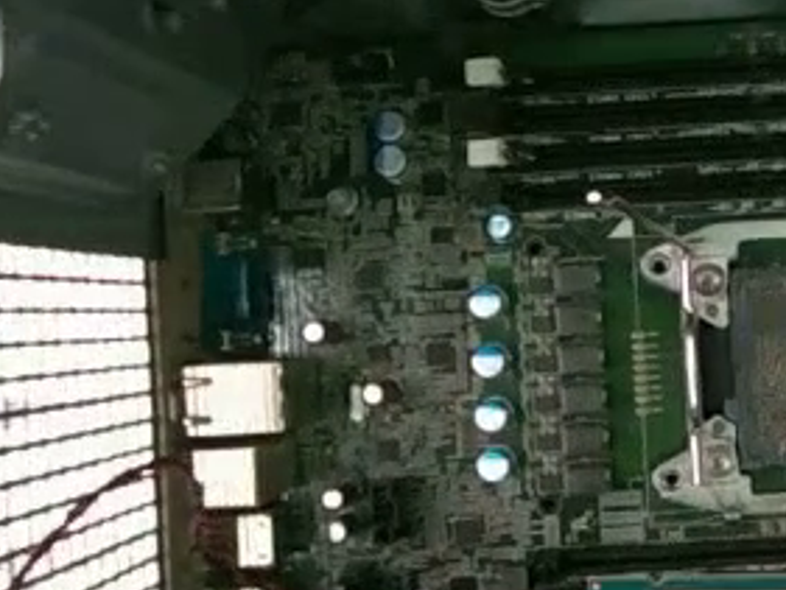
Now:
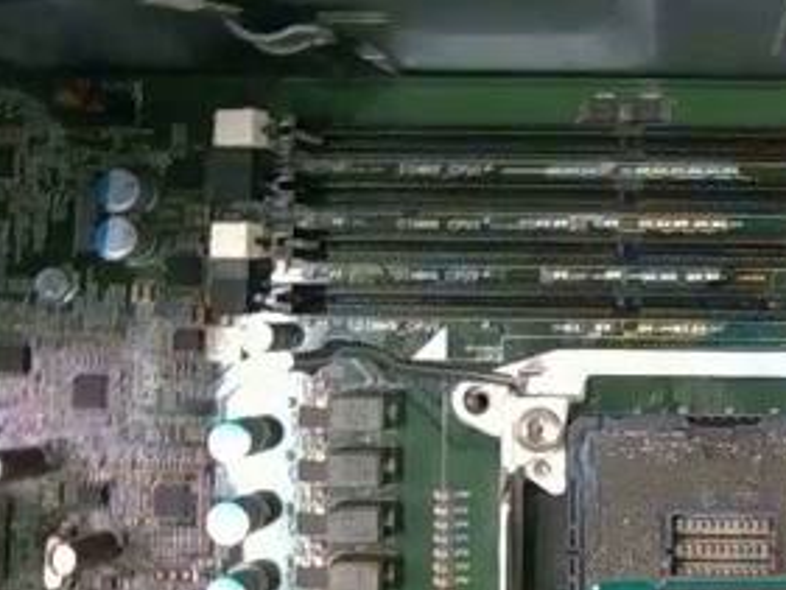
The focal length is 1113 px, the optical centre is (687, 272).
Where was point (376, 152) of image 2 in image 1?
[569, 88]
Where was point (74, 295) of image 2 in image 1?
[354, 208]
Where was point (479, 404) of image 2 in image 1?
[659, 267]
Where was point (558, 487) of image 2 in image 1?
[723, 323]
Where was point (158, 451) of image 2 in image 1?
[424, 318]
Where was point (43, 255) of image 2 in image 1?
[329, 180]
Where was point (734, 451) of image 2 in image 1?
out of view
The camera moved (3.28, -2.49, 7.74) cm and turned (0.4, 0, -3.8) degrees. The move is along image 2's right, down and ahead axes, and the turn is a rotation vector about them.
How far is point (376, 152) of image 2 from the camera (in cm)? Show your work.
Same point in image 1: (569, 88)
Lens distortion: small
Without the rotation = (569, 88) rotated by (-0.4, 0, 3.8) degrees = (581, 89)
Parallax in x = 581 - 376 = 205 px
Pixels from centre = 581 - 687 = -106 px
Depth = (focal length * move right - pixels from centre * move ahead) / parallax = (1113 * 3.28 - (-106) * 7.74) / 205 = (3650.64 - (-820.44)) / 205 = 4471.08 / 205 = 21.8 cm
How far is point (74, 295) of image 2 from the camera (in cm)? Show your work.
Same point in image 1: (354, 208)
Lens distortion: small
Without the rotation = (354, 208) rotated by (-0.4, 0, 3.8) degrees = (359, 194)
Parallax in x = 359 - 74 = 285 px
Pixels from centre = 359 - 687 = -328 px
Depth = (focal length * move right - pixels from centre * move ahead) / parallax = (1113 * 3.28 - (-328) * 7.74) / 285 = (3650.64 - (-2538.72)) / 285 = 6189.36 / 285 = 21.7 cm
